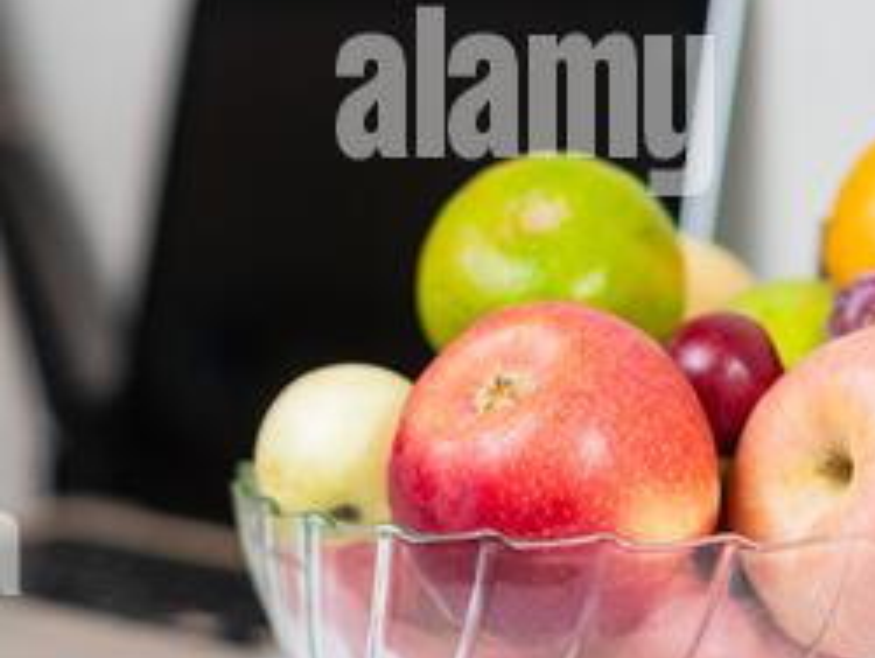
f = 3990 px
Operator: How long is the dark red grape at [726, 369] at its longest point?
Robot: ~3.4cm
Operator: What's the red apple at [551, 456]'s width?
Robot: ~7.7cm
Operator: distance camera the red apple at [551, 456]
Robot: ~94.8cm
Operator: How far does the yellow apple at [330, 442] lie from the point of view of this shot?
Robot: ~103.0cm
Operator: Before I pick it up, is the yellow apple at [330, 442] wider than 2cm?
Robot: yes
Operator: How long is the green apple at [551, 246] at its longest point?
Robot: ~6.9cm
